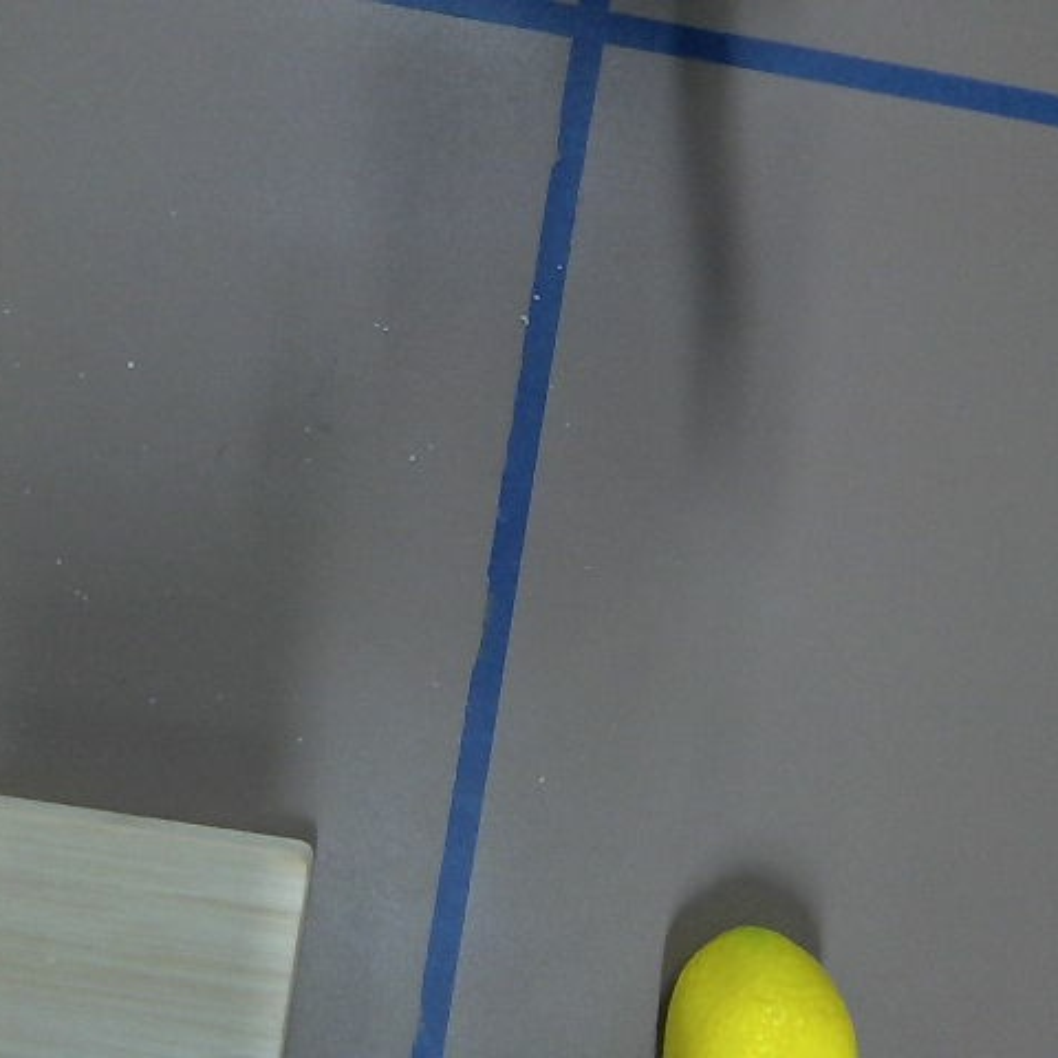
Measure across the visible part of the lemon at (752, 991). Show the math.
Actual size ~ 4.7 cm
Endpoints: (673, 991), (838, 991)
Size in the image = 838 - 673 = 165 px
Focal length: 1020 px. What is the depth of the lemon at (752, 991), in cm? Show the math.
Depth = focal length * actual size / size in the image = 1020 * 4.7 / 165 = 29.1 cm
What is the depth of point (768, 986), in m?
0.290
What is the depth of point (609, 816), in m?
0.323
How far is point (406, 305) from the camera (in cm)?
31.9
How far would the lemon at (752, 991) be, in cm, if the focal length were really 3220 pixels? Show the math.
Depth = focal length * actual size / size in the image = 3220 * 4.7 / 165 = 91.7 cm
